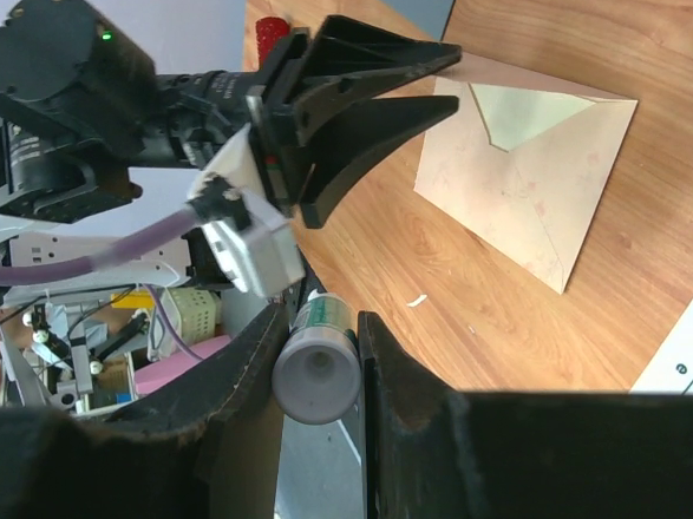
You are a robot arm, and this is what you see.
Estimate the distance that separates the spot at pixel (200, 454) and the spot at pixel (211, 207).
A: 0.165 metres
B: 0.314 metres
A
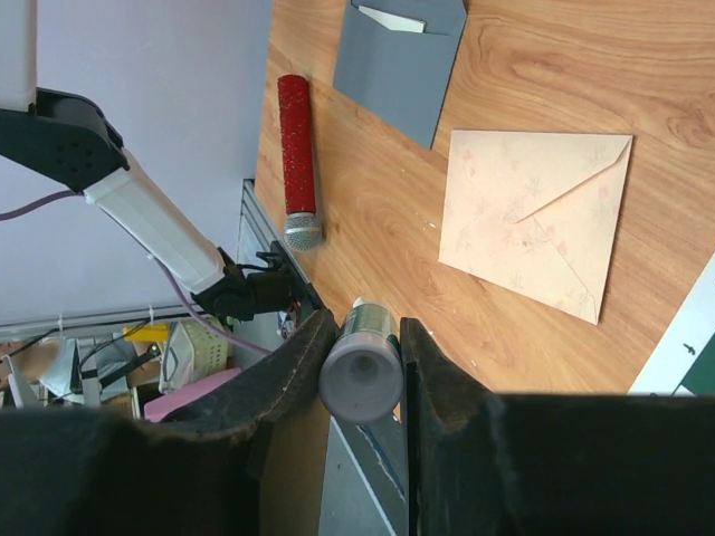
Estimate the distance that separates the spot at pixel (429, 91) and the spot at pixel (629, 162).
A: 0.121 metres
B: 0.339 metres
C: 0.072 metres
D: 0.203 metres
D
